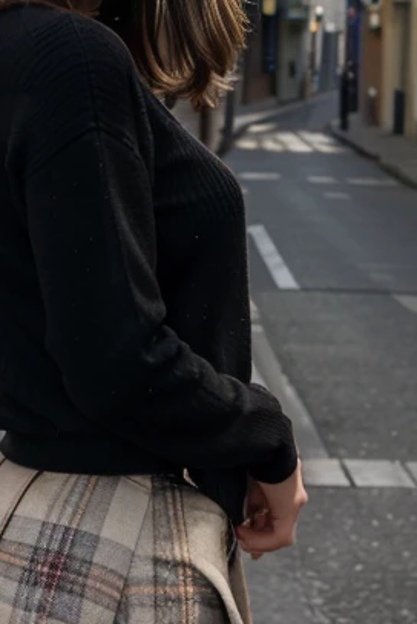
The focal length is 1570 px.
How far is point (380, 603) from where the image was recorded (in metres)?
4.85

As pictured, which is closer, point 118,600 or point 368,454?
point 118,600

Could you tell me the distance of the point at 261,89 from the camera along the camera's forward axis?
2260 inches

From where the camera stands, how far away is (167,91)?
1.94 m

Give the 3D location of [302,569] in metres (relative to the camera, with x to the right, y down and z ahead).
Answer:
(0.31, 0.84, 5.17)

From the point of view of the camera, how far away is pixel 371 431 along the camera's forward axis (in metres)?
7.32

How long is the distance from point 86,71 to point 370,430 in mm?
5959

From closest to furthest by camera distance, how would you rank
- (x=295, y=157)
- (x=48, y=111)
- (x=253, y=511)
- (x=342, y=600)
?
1. (x=48, y=111)
2. (x=253, y=511)
3. (x=342, y=600)
4. (x=295, y=157)

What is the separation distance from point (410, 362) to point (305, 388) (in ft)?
3.72

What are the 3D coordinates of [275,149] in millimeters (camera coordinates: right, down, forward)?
(1441, -3511, 33845)

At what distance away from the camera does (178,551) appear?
1641 mm

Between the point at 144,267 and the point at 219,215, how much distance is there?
0.14 m

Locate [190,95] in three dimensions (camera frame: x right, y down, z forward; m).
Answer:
(-0.02, -0.28, 2.00)

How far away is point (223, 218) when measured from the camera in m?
1.64

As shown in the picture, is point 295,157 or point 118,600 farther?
point 295,157

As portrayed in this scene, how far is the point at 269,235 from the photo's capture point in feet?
53.6

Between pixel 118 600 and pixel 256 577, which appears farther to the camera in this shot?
pixel 256 577

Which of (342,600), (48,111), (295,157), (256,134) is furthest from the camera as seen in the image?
(256,134)

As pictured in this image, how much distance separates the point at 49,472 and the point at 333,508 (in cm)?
439

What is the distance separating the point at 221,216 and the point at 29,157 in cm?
23

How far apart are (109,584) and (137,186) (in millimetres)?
409

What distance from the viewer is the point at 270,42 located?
5717 cm

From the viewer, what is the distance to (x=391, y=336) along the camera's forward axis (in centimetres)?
1014
